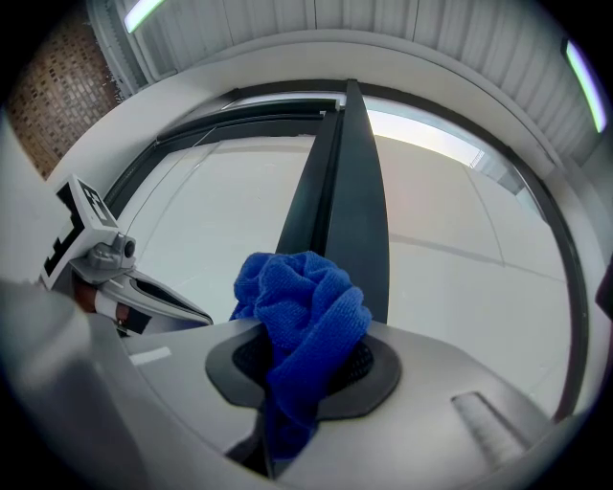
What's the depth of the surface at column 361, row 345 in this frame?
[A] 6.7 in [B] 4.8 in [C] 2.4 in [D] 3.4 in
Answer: [C] 2.4 in
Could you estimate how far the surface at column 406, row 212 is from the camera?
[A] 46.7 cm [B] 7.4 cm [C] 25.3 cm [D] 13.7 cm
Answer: [C] 25.3 cm
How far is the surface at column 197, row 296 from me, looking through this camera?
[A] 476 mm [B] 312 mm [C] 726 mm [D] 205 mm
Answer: [D] 205 mm
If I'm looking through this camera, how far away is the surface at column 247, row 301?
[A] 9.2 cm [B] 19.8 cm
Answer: [A] 9.2 cm
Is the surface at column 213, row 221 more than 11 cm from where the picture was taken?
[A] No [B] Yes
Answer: [B] Yes
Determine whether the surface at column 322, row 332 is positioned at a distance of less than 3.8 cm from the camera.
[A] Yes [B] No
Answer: [B] No
